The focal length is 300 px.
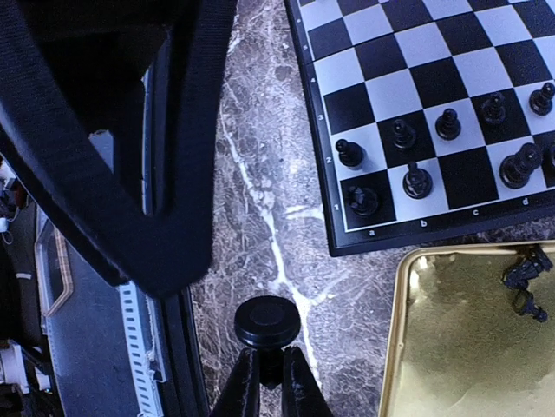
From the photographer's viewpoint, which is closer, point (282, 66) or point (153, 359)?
point (282, 66)

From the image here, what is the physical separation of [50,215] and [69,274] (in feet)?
1.415

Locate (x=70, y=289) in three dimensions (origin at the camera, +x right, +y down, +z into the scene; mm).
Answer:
(-326, 131, 400)

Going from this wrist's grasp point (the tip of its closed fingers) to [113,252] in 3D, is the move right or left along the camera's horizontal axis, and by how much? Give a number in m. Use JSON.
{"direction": "left", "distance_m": 0.029}

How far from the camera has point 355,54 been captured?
18.5cm

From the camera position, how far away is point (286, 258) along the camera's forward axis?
0.216 meters

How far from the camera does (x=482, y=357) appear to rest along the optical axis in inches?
5.28

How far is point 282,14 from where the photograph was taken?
0.244 meters

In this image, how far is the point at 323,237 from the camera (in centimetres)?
20.3

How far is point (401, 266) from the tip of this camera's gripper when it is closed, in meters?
0.109

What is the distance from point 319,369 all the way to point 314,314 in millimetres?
43

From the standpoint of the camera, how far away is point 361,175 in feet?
0.581

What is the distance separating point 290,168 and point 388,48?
0.375ft

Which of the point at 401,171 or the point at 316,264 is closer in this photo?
the point at 401,171

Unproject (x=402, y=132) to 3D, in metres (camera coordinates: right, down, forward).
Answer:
(0.077, -0.044, 0.156)

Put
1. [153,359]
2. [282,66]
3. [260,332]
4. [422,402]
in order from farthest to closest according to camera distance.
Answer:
[153,359] → [282,66] → [422,402] → [260,332]

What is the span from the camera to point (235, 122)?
0.840 ft

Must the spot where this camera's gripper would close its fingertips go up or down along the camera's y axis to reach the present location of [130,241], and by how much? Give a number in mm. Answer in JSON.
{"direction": "up", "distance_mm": 46}

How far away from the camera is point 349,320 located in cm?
18.6

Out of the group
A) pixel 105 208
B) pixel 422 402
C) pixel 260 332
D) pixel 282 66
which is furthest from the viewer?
pixel 282 66

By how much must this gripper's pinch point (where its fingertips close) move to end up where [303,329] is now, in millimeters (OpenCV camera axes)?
(24, 35, 109)

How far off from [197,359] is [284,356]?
20.8 centimetres

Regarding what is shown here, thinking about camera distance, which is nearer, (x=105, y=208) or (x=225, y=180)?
(x=105, y=208)

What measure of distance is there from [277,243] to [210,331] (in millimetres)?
105

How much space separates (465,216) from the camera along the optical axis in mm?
141

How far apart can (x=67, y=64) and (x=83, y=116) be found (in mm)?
20

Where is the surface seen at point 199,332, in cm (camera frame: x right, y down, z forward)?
(-6.4, 11.3, 25.3)
